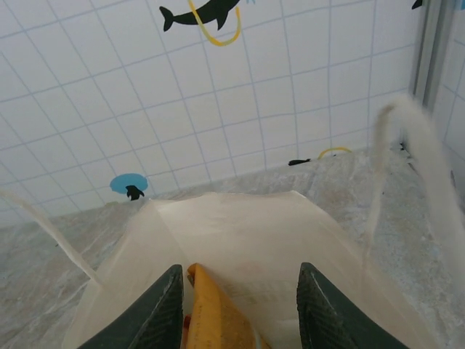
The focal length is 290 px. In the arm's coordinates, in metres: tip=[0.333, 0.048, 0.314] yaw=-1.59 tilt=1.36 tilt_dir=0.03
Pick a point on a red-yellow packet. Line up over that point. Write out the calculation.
Red-yellow packet: at (219, 326)
Going straight down, the gripper lands: below the image
Offset right in the image ~ -0.050 m
Offset up in the image ~ 0.044 m
Image right, in the arm's axes = (cos(yaw), sin(yaw)) = (cos(-1.59), sin(-1.59)) = (-0.019, -1.000)
Image up, in the arm's axes = (-sin(yaw), cos(yaw)) = (1.000, -0.019)
Move = offset right * image right + offset up * image up = -0.050 * (-0.019, -1.000) + 0.044 * (1.000, -0.019) = (0.045, 0.049) m
Goal = tip + move = (0.333, 0.048) + (0.045, 0.049) = (0.378, 0.097) m
Distance to move = sqrt(0.045**2 + 0.049**2) = 0.067 m
Lined up before the move (within 0.02 m)? 0.067 >= 0.02, so no
